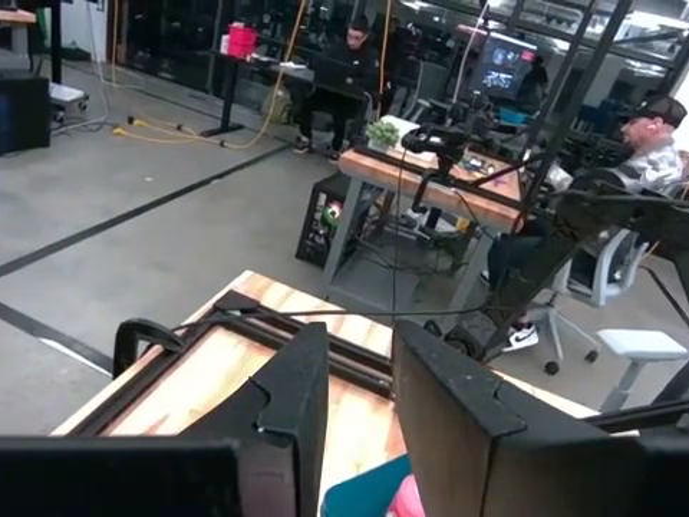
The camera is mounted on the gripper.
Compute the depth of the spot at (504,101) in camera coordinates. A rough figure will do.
3.11m from the camera.
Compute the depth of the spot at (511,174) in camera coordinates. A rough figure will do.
2.25m from the camera.
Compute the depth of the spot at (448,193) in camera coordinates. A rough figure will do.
1.83m from the camera.
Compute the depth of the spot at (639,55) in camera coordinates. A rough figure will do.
4.41m from the camera.
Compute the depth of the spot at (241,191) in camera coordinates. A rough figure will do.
3.64m from the camera.
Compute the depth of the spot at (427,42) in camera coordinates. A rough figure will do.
4.39m from the camera.
